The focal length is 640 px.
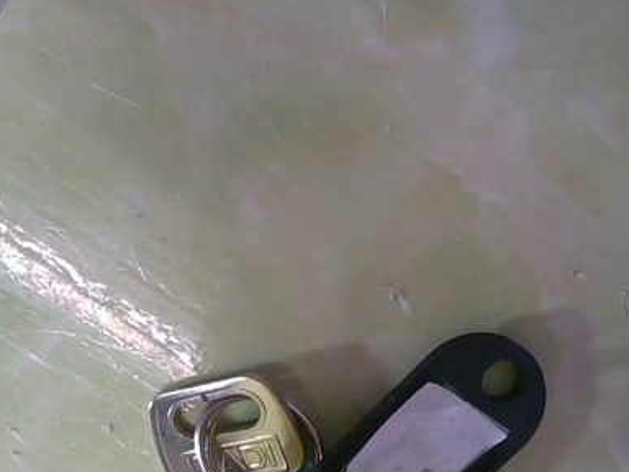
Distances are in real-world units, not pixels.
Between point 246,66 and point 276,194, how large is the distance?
0.73 inches

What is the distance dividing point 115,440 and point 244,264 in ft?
0.13

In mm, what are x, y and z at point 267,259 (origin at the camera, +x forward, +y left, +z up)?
(98, 7, -4)

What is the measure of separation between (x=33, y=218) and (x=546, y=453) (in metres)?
0.09

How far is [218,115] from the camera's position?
95 mm

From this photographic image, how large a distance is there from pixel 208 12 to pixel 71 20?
0.02 metres

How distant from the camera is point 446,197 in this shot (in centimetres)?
9.5

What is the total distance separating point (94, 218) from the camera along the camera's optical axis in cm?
9.9

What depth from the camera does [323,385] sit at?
101 mm

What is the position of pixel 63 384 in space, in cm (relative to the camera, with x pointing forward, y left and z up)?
(10.4, 4.2, -2.5)

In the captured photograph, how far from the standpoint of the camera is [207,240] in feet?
0.32

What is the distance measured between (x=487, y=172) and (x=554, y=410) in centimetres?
3.9

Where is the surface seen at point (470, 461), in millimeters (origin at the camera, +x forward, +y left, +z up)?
(98, -25, -35)

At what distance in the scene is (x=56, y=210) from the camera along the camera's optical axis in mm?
99

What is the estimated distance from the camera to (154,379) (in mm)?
102

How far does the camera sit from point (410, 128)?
94 mm

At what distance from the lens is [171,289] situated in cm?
10.0

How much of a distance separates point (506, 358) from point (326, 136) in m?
0.04
